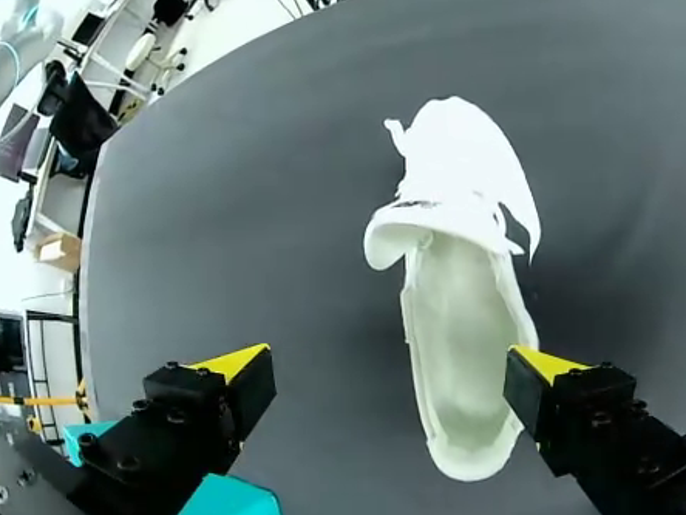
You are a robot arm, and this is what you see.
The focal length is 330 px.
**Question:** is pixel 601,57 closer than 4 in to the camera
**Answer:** no

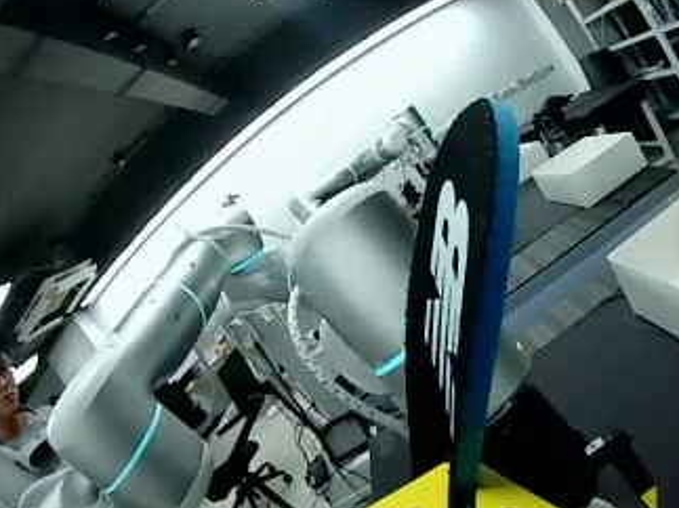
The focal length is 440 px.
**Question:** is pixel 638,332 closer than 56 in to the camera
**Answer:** yes

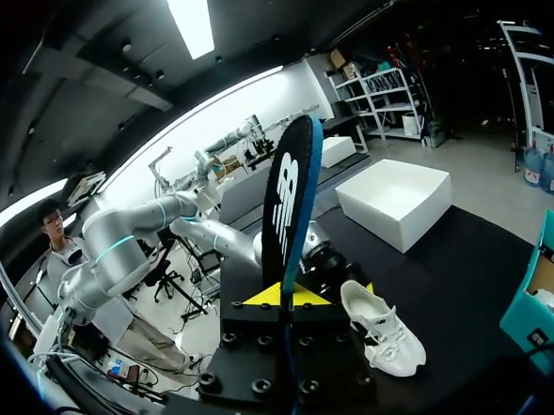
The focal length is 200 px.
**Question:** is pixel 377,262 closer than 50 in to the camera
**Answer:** yes

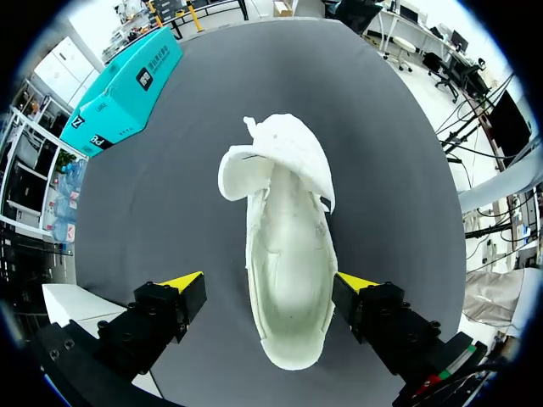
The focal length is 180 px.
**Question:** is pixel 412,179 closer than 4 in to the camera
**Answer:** no

